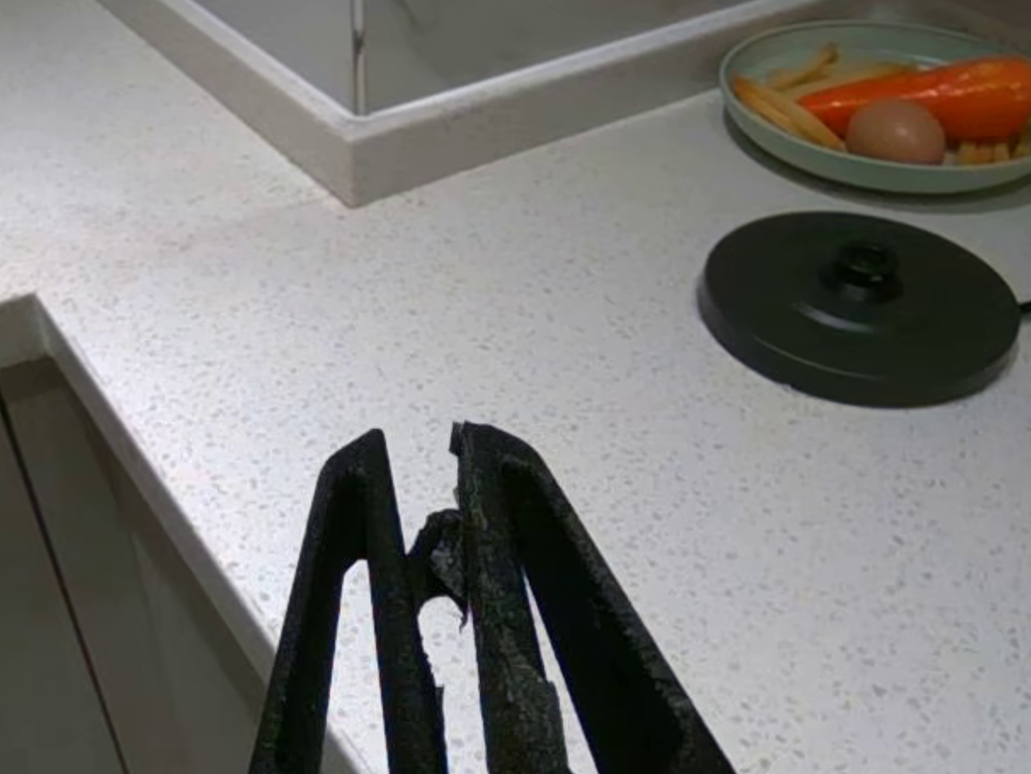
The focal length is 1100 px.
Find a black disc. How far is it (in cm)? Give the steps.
Pixel: (866, 313)
Edges: (705, 278), (1015, 341)
Size in pixels = sqrt((1015 - 705)**2 + (341 - 278)**2) = 316 px
Real size ~ 13.9 cm
Depth = focal length * real size / size in pixels = 1100 * 13.9 / 316 = 48.4 cm
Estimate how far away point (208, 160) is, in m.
0.661
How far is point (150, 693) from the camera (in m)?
0.842
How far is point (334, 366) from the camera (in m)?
0.514
